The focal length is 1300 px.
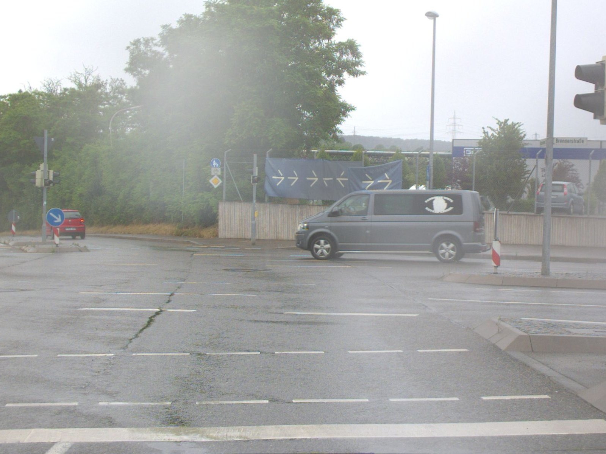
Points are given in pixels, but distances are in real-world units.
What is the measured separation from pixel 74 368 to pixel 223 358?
1.60 meters

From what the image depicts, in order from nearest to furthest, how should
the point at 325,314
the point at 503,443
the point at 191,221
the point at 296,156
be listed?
the point at 503,443 → the point at 325,314 → the point at 296,156 → the point at 191,221

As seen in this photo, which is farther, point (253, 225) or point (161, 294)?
point (253, 225)

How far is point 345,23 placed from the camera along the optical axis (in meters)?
56.2

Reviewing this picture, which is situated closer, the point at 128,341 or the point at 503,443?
the point at 503,443

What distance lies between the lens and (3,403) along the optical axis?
377 inches

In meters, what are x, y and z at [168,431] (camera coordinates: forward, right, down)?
(8.75, -0.91, 1.37)

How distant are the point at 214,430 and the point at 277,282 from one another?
16.0m

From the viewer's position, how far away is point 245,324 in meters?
16.1

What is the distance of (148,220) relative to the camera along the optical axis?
247ft

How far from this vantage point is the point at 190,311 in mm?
17925

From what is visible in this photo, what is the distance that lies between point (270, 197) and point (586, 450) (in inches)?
1849

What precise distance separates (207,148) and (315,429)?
52.4 meters

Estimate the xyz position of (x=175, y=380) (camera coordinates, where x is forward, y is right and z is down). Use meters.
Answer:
(10.97, -1.07, 1.29)

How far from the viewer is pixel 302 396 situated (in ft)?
33.0

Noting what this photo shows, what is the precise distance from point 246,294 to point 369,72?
35794 millimetres

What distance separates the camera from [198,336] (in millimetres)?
14657

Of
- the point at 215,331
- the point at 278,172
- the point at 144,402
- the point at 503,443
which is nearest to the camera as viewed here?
the point at 503,443

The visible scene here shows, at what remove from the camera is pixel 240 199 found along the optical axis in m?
54.9

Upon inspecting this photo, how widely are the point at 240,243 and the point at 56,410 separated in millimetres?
37996

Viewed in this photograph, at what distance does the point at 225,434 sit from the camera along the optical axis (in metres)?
8.45

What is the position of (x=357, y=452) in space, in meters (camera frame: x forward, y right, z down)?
(7.78, 0.33, 1.34)

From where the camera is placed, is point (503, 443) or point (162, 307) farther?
point (162, 307)
